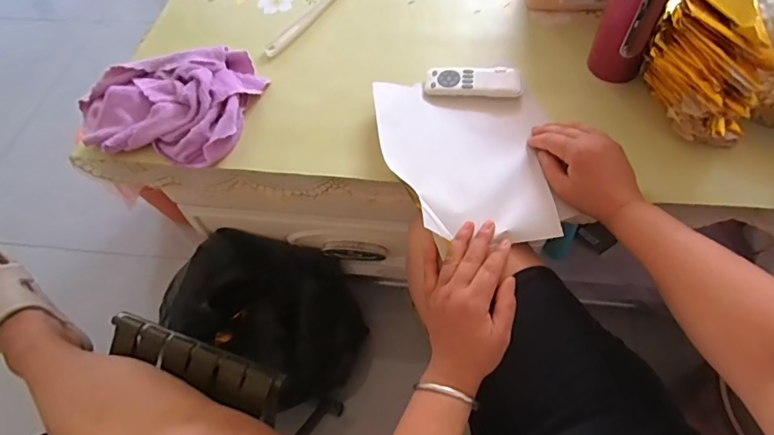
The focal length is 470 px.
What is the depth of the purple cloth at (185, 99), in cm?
61.5
